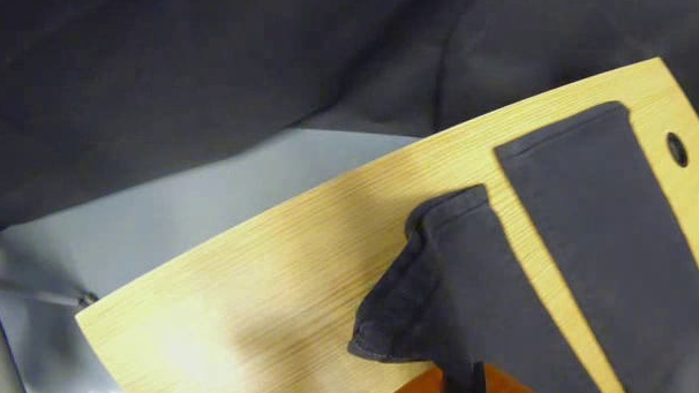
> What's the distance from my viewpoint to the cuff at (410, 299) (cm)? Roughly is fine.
The depth is 20 cm.
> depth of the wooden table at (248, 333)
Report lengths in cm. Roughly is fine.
Estimated at 19 cm.
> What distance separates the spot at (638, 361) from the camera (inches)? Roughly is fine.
It's roughly 8 in from the lens.
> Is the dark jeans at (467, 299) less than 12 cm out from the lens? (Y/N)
N
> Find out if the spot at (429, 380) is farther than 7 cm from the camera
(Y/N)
Y
